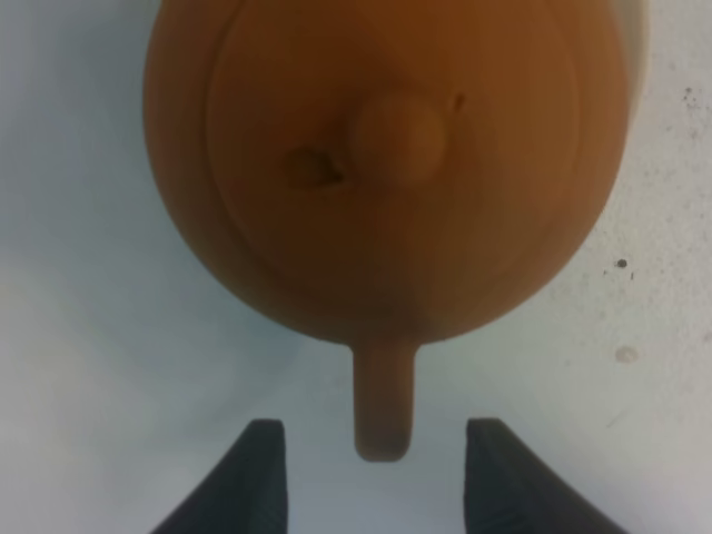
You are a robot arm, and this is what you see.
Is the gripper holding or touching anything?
No, the two dark fingers look open, with nothing gripped between them.
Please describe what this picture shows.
A close view shows a round, shiny orange-brown object with a raised bump in the middle and a short tab on its edge, above a pale, speckled surface, with two dark gripper fingers at the bottom.
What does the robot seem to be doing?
It seems to be lining up its open fingers with the short tab sticking out of a round object, perhaps to grasp it.
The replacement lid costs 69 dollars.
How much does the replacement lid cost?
It costs 69 dollars.
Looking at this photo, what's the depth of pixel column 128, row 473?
about 21.9 centimeters
